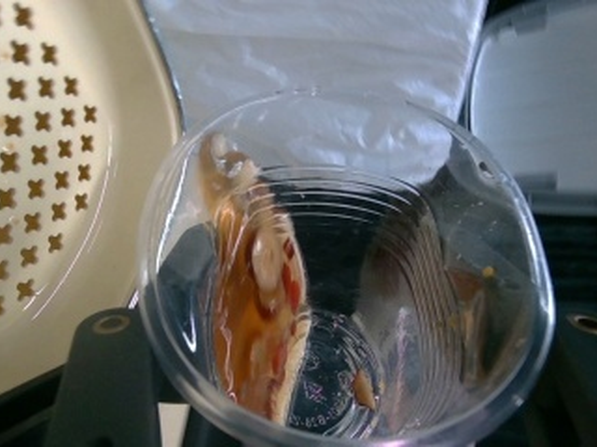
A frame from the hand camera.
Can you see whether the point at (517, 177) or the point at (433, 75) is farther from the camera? My answer is the point at (517, 177).
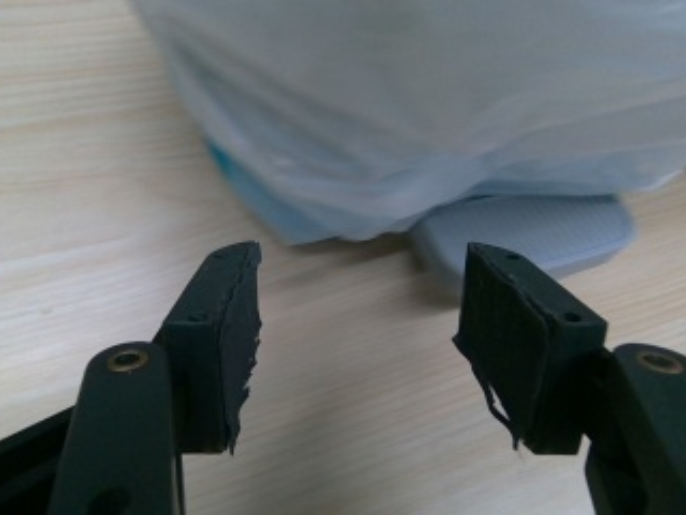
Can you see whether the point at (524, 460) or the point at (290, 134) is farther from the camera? My answer is the point at (524, 460).
